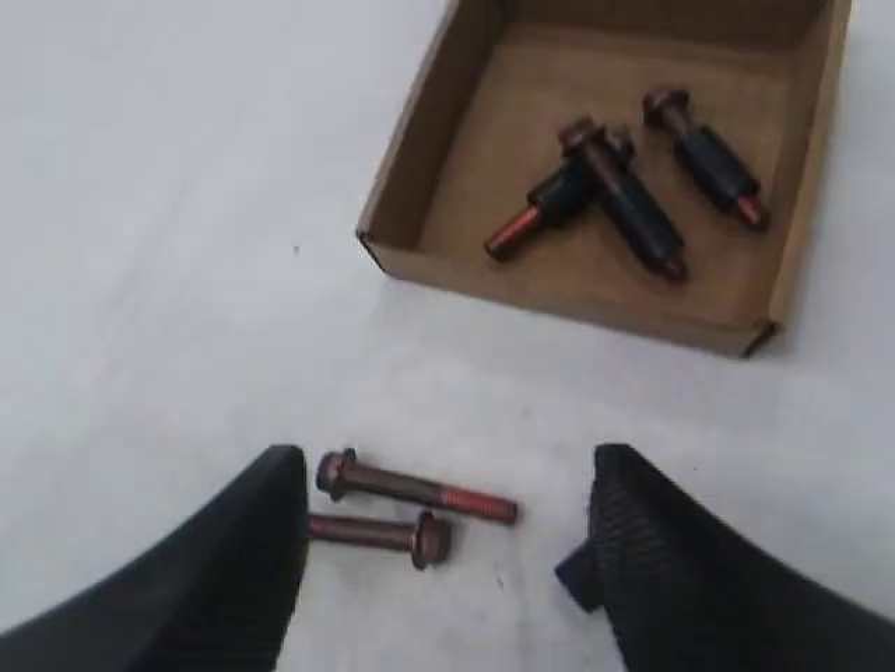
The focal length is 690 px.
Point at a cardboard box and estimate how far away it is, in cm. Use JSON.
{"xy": [513, 69], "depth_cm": 33.1}
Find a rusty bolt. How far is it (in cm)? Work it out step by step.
Position in the image: (343, 475)
Opposite edges: (317, 471), (487, 494)
Apparent span = √((487 - 317)² + (494 - 471)²) = 172 px
Physical span ≈ 6.3 cm
Distance = focal length · physical span / apparent span = 690 · 6.3 / 172 = 25.3 cm
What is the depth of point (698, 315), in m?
0.266
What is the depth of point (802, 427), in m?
0.245
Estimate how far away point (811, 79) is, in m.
0.265
